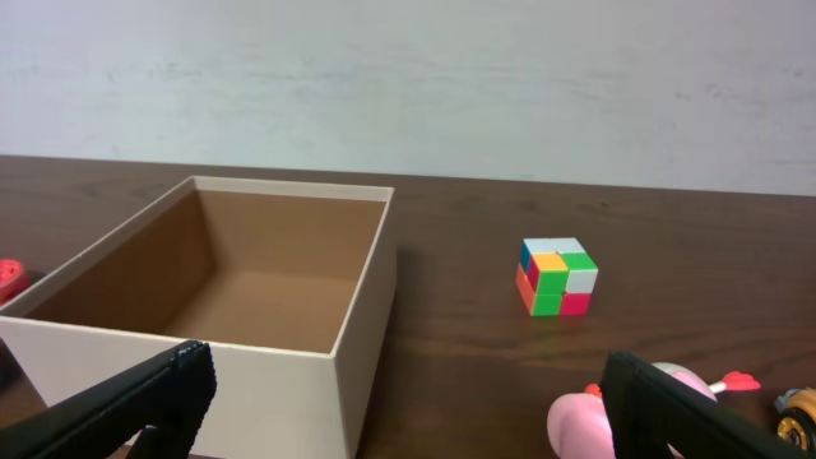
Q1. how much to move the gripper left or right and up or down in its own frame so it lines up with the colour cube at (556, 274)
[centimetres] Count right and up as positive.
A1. [12.1, -10.2]

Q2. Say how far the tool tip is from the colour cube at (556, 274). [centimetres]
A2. 26.9

